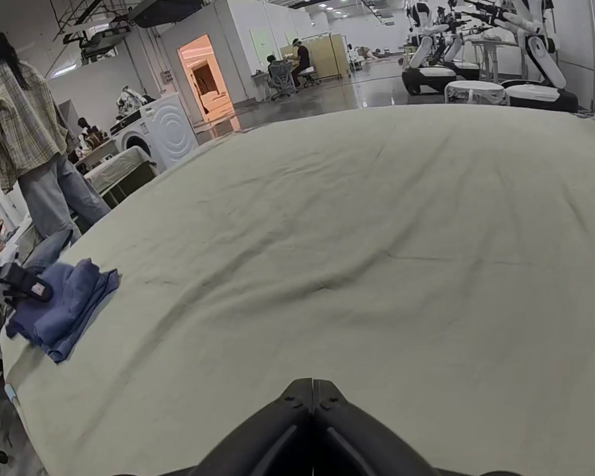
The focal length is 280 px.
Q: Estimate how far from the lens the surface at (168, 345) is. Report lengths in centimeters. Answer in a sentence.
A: The z-distance from the camera to the surface at (168, 345) is 25.1 centimetres.
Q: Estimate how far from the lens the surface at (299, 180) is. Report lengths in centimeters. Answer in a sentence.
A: The surface at (299, 180) appears at a camera distance of 48.6 centimetres.
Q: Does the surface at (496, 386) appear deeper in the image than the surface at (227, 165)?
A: No
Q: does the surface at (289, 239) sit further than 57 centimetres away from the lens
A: No
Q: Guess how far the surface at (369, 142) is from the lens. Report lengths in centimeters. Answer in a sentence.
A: Relative to the camera, the surface at (369, 142) sits at a depth of 57.3 centimetres.
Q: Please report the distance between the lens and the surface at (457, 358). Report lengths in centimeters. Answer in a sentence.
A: Relative to the camera, the surface at (457, 358) sits at a depth of 16.2 centimetres.
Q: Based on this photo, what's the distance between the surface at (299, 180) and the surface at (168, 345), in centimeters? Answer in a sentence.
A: From the surface at (299, 180) to the surface at (168, 345) it is 34.4 centimetres.
